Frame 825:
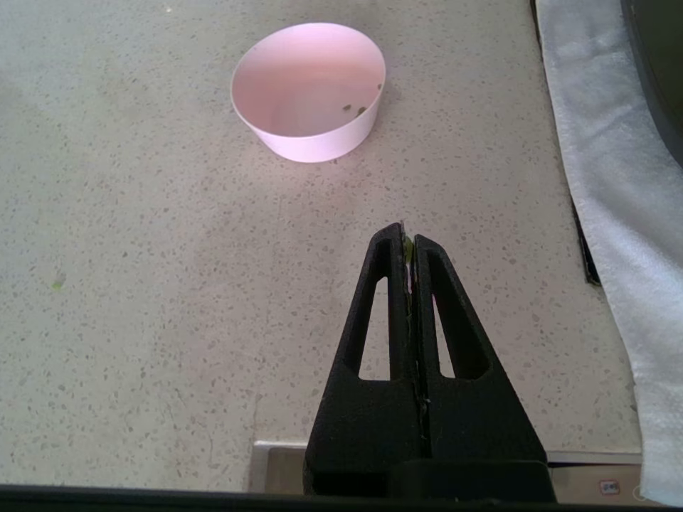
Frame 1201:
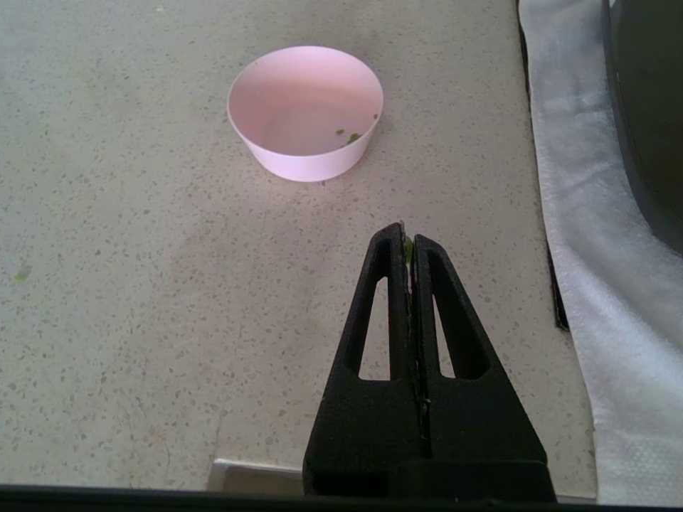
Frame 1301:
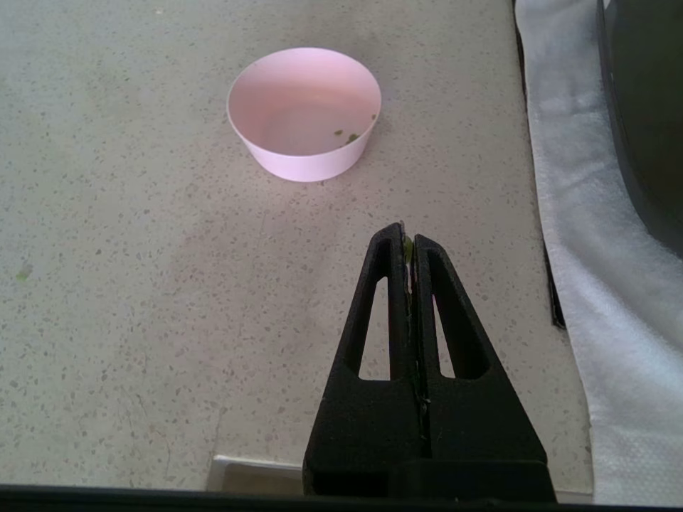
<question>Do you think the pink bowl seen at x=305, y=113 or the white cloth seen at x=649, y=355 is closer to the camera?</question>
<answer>The white cloth</answer>
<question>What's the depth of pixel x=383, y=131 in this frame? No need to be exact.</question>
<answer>40 cm</answer>
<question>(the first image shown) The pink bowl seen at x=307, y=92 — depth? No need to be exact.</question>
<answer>41 cm</answer>
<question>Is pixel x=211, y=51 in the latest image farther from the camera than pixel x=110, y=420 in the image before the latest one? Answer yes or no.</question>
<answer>Yes</answer>
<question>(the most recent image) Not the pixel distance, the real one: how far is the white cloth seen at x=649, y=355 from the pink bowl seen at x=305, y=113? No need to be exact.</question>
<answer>32 cm</answer>
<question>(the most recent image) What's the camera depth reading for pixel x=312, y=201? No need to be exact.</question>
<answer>37 cm</answer>
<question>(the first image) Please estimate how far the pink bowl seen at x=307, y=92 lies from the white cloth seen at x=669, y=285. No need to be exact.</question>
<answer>31 cm</answer>
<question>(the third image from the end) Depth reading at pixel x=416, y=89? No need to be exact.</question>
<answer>39 cm</answer>
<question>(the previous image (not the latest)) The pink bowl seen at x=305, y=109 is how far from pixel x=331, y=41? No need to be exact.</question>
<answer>10 cm</answer>
